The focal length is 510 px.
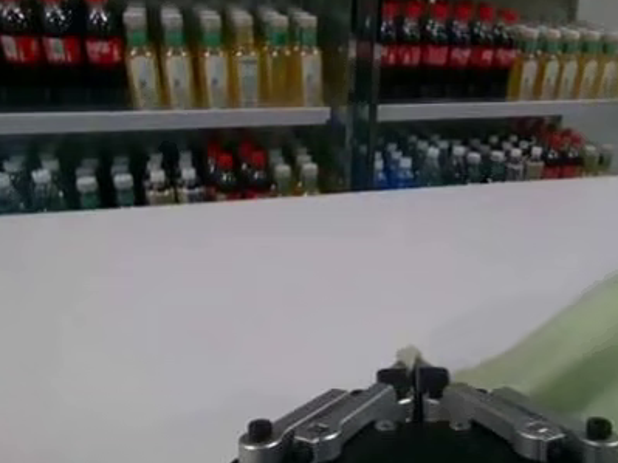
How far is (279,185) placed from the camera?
1332 millimetres

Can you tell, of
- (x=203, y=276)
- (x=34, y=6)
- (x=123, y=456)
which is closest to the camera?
(x=123, y=456)

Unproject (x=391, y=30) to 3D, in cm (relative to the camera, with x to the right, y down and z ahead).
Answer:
(20.5, -49.6, 126.1)

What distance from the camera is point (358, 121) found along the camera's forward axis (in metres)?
1.218

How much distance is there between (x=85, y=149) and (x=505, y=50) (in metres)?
1.136

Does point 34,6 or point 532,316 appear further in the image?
point 34,6

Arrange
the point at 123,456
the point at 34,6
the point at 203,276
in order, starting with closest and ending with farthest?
the point at 123,456, the point at 203,276, the point at 34,6

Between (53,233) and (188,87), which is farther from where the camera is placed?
(188,87)

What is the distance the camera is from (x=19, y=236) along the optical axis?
474 mm

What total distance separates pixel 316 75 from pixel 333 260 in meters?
0.901

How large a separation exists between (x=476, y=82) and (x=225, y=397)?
1302 mm

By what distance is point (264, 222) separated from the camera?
1.664 ft

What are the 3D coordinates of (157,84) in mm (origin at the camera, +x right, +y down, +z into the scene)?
(-324, -319, 1180)

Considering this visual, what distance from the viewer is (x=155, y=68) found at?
1.166 meters

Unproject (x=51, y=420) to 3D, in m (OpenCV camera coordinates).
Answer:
(-0.136, 0.102, 0.291)

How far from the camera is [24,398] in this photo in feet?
1.000

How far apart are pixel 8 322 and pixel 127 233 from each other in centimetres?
13.5

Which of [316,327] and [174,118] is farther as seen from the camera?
[174,118]

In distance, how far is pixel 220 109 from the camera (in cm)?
122.0

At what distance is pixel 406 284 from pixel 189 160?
41.44 inches

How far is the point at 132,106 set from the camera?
118.9 centimetres

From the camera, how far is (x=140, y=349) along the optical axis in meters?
0.341

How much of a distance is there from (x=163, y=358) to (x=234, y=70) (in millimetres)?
983
